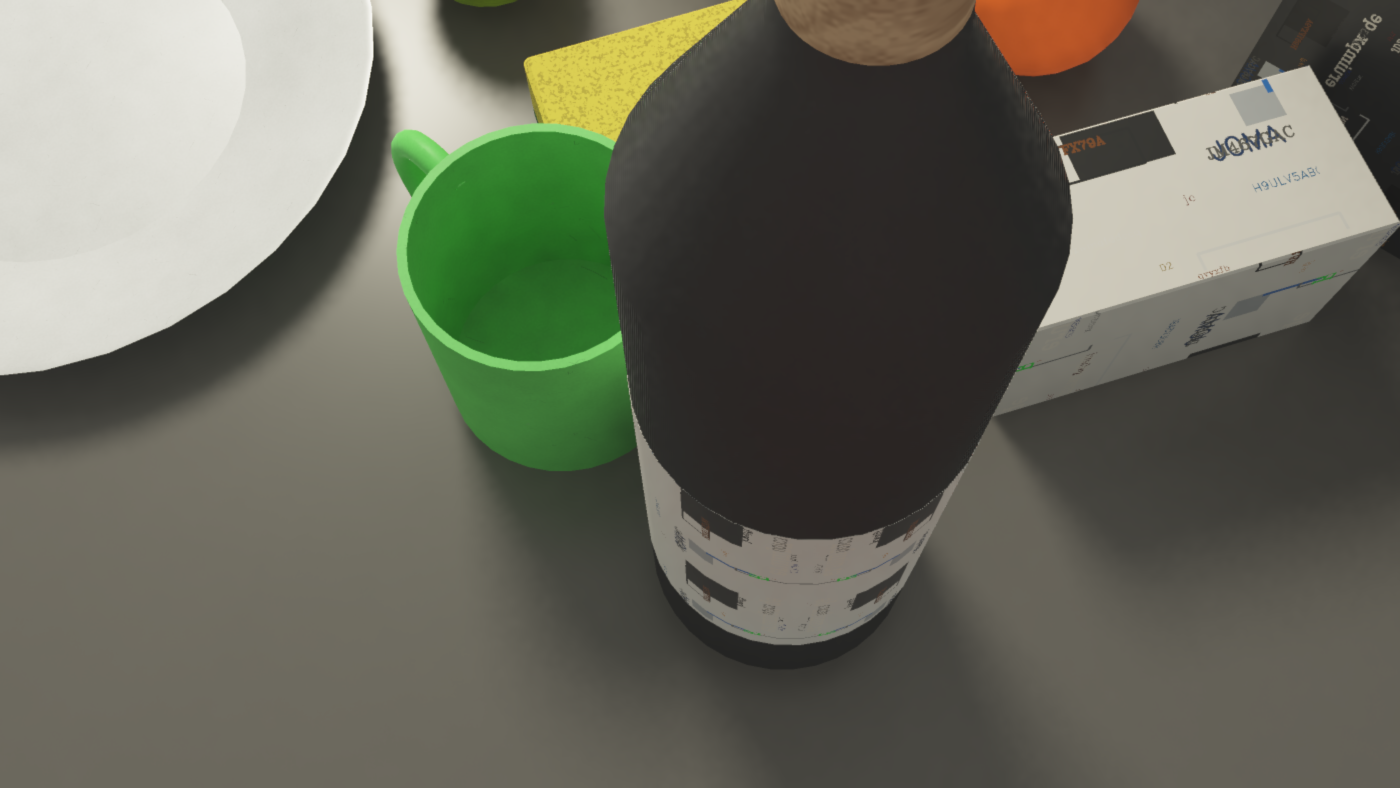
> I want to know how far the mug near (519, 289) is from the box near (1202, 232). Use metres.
0.238 m.
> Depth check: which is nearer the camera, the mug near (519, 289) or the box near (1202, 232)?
The box.
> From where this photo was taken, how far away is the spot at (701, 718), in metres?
0.450 m.
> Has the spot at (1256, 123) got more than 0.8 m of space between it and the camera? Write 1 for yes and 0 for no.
0
